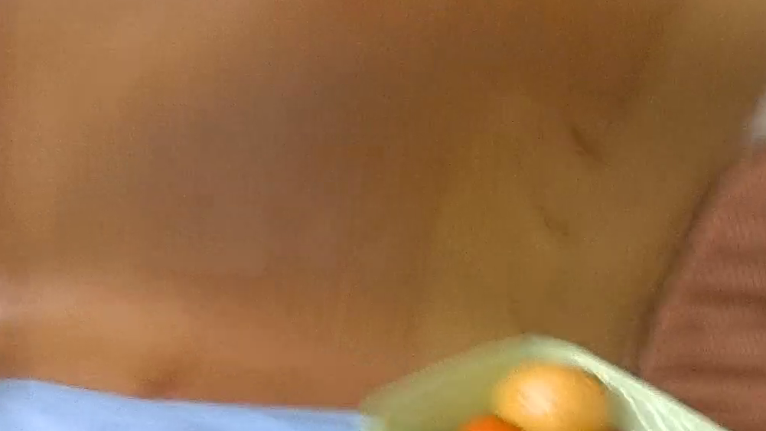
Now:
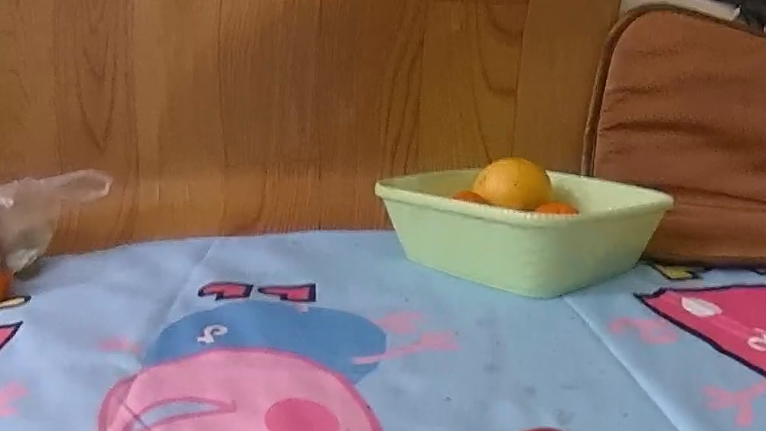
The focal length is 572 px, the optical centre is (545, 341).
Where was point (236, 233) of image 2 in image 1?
[162, 388]
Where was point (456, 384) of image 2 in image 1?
out of view
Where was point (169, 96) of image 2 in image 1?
[73, 161]
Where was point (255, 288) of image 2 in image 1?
out of view
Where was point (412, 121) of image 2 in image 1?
[426, 252]
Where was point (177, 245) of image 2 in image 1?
[79, 410]
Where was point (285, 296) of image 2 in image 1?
out of view
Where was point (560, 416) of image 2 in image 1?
out of view
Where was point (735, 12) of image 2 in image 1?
out of view
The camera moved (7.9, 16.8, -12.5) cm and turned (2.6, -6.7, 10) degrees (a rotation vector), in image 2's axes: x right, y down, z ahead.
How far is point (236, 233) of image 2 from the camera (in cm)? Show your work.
In image 1: (162, 388)
Lens distortion: too large to triangulate
Estimated depth ≈ 42.6 cm
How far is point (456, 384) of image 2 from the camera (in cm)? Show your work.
In image 1: out of view, so can't triangulate
Estimated depth ≈ 25.0 cm
